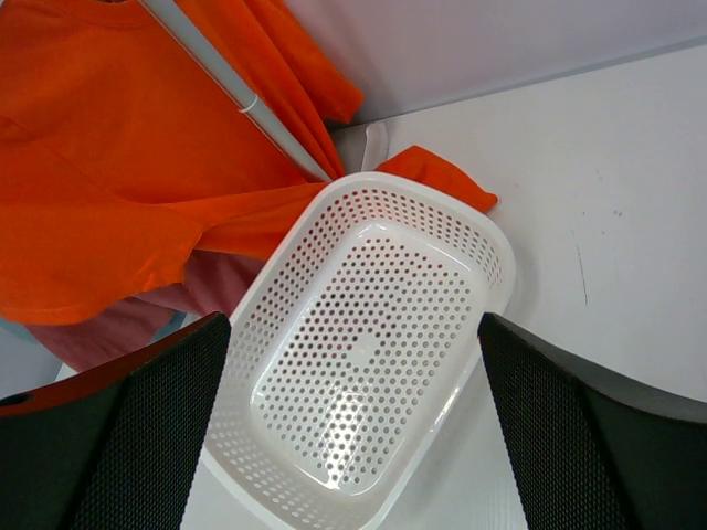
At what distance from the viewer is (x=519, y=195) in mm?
532

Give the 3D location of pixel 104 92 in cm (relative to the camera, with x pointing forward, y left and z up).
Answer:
(33.7, 20.1, 13.9)

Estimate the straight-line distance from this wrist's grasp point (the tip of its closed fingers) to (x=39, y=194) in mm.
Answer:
278

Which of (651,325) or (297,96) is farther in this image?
(297,96)

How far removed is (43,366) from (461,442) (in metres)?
0.788

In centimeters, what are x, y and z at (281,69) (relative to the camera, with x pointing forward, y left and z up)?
(50.9, 9.2, 23.6)

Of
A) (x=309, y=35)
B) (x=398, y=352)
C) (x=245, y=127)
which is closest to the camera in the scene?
(x=245, y=127)

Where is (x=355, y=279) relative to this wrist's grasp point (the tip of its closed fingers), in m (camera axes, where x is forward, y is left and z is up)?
(0.403, 0.003, 0.002)

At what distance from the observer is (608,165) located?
49.8cm

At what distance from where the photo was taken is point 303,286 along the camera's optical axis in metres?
0.533

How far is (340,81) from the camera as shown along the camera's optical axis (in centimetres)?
60.2

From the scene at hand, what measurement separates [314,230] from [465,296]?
19.2 cm

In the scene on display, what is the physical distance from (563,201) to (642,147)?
105 millimetres

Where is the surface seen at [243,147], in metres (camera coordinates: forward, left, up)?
(0.444, 0.119, 0.124)

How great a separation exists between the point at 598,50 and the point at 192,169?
1.751 feet

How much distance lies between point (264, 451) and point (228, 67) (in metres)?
0.396

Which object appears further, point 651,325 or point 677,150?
point 677,150

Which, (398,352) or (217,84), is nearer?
(217,84)

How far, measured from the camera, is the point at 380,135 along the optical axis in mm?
684

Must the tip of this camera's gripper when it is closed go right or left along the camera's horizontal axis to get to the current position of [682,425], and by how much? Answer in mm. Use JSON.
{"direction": "right", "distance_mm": 44}

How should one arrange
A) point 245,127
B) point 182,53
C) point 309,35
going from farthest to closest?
1. point 309,35
2. point 245,127
3. point 182,53

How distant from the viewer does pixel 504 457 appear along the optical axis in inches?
15.98

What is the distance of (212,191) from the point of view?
424 mm

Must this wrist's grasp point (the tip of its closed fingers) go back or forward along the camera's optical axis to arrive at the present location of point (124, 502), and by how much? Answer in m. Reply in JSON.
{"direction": "back", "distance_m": 0.065}

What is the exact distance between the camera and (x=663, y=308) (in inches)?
15.89

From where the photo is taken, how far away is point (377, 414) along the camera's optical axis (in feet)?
1.547

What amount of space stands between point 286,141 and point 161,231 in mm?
172
